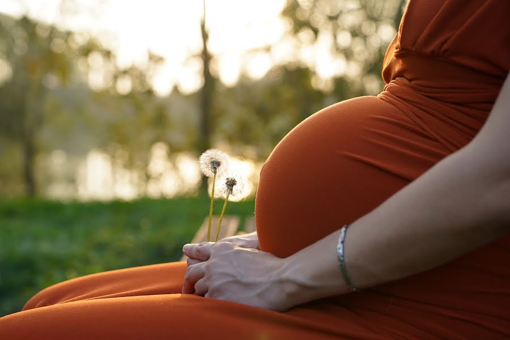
the depth at the dandelion stem near (211,208), in centimeters? A rough figure will do. Leave out the unit.
89

hey which is further back, the silver bracelet near (343,260) or point (286,156)
point (286,156)

Guess how far point (375,164) is from the lens. I need it in centimeters. A rough figure will do. Leave out the unit.
77

